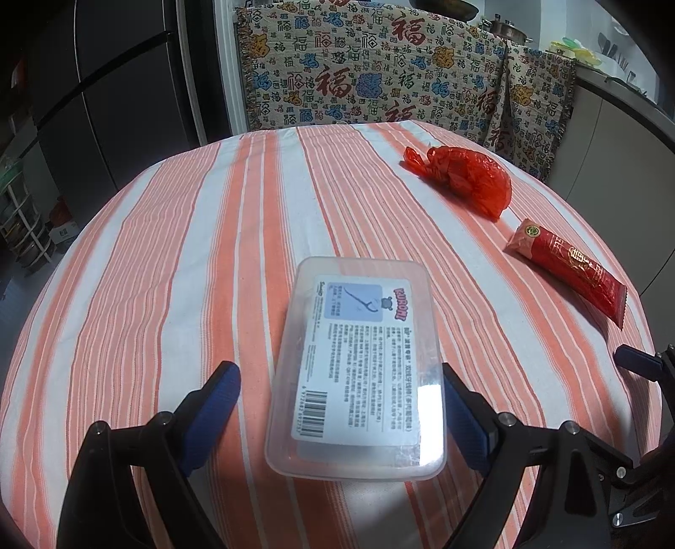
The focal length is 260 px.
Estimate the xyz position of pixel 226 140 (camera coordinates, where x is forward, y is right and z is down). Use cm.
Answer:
(31.3, -15.9, -22.2)

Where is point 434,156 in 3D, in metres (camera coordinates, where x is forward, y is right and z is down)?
(0.211, 0.097, -0.128)

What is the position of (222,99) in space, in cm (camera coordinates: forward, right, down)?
(61.5, -36.4, -62.5)

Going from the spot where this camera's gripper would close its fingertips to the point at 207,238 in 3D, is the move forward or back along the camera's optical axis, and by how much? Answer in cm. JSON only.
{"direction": "forward", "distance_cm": 4.5}

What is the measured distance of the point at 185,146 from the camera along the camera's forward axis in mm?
727

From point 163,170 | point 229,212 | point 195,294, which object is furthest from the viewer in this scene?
point 163,170

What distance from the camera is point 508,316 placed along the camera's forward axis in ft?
0.434

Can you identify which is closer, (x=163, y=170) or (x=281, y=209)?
(x=281, y=209)

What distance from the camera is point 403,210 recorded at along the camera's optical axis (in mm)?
194

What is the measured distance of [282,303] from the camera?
0.459 feet

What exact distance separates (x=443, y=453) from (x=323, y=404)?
0.046m

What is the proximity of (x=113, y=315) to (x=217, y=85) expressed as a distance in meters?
0.833

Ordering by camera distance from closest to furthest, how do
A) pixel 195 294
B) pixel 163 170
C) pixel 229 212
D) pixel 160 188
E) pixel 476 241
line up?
pixel 195 294 → pixel 476 241 → pixel 229 212 → pixel 160 188 → pixel 163 170

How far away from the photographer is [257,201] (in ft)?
0.667

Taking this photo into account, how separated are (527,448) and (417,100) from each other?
1.029 meters

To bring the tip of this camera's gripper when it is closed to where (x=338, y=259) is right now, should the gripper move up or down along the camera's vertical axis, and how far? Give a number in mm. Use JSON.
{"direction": "up", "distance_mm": 49}

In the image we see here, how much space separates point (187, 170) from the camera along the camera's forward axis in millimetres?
252

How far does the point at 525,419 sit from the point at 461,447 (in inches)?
2.19

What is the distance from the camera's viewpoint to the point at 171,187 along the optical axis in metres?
0.229

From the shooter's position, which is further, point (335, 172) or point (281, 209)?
point (335, 172)

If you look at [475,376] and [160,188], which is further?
[160,188]

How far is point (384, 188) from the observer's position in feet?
0.704

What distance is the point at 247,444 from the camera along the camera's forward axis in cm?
9.4

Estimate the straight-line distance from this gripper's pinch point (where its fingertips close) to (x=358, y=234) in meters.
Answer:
0.088

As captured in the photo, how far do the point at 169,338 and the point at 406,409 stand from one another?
0.127 meters

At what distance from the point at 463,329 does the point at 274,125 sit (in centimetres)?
93.6

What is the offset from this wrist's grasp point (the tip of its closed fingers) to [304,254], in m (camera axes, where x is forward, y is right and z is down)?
(0.033, -0.018, -0.058)
